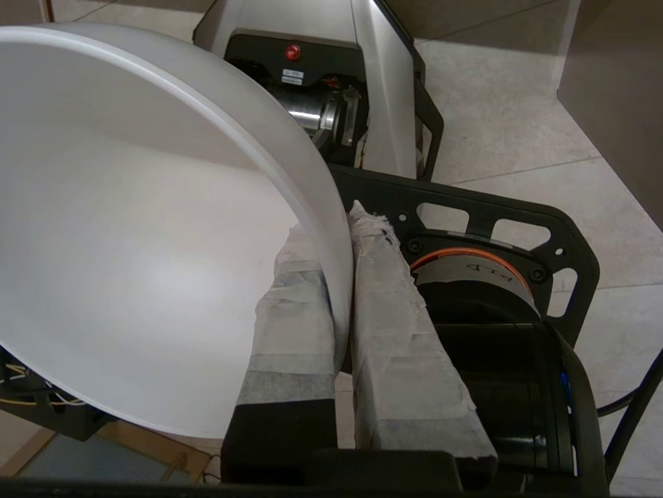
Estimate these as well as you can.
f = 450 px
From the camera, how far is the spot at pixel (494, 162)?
42.2 in
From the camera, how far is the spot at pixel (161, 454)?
80.3 in
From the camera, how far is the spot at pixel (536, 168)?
41.4 in
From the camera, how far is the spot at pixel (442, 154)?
43.1 in
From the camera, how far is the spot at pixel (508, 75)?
38.3 in
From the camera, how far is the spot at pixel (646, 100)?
19.4 in
